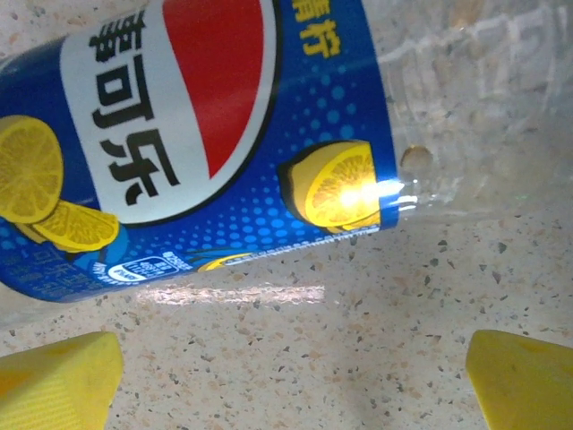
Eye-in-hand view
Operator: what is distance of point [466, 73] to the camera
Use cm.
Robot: ~9.8 cm.
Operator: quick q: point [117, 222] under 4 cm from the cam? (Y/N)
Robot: N.
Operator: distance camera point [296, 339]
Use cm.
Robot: ~12.7 cm.
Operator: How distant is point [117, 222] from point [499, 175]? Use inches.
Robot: ~4.1 in.
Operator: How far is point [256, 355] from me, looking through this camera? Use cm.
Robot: ~13.1 cm.
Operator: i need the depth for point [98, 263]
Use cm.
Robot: ~6.5 cm.
